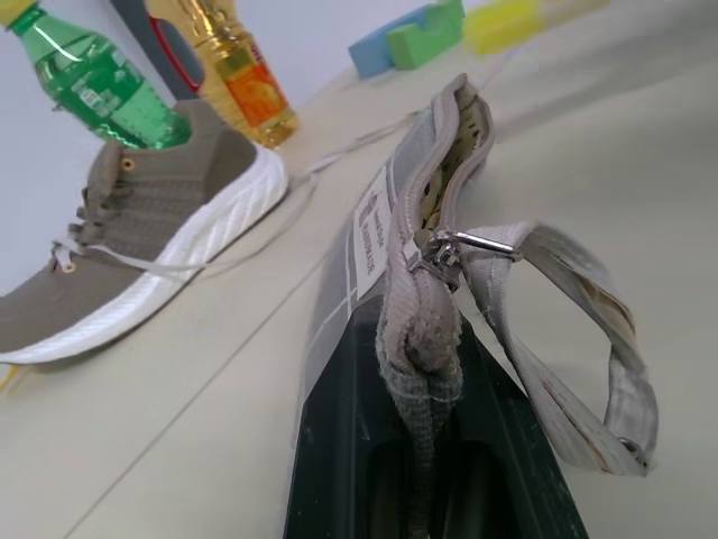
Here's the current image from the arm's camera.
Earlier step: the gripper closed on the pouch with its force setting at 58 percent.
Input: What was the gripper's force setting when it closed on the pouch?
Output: The force setting was 58 percent.
Input: What's the distance to the white label seen at (370, 230) from the camera position, in centimetres?
Output: 13.5 cm
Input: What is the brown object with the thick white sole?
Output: A shoe
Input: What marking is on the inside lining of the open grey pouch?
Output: Small dark spots
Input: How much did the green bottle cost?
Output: Can't tell from the photo
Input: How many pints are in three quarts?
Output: Six pints
